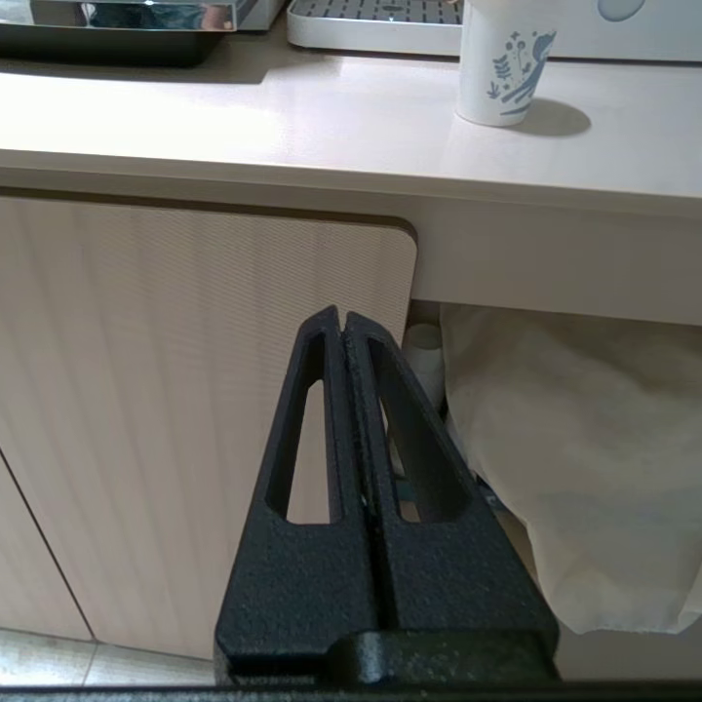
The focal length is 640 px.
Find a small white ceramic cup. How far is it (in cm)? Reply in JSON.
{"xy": [509, 71], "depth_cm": 43.3}
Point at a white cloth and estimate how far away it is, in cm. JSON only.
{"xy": [691, 451], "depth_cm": 68.7}
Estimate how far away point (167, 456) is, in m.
0.647
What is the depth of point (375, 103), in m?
0.494
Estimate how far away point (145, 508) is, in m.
0.722
